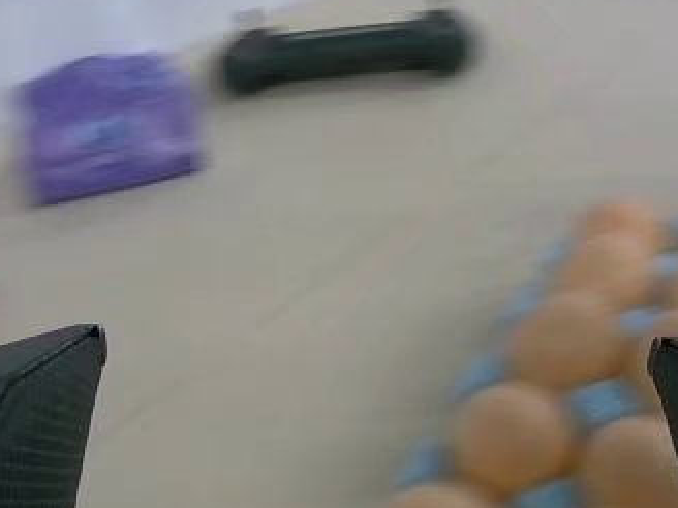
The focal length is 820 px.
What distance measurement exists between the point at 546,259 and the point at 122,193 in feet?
0.939

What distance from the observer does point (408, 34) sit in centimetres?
67.0

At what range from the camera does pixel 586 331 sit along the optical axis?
289 millimetres

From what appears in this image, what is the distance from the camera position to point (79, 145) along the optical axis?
524mm

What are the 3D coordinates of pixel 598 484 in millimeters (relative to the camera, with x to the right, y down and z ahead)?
(76, 68, 236)

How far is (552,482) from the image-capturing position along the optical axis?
24.6 cm

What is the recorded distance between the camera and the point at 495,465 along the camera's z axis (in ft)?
0.802

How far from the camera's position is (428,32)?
0.669 metres

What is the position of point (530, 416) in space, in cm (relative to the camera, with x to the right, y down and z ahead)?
(5.8, 5.0, 24.9)

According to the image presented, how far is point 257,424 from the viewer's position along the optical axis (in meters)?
0.329

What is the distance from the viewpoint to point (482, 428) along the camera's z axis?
250 mm

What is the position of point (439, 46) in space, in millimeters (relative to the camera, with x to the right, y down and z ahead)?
(80, -166, 667)

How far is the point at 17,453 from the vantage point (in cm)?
7.2
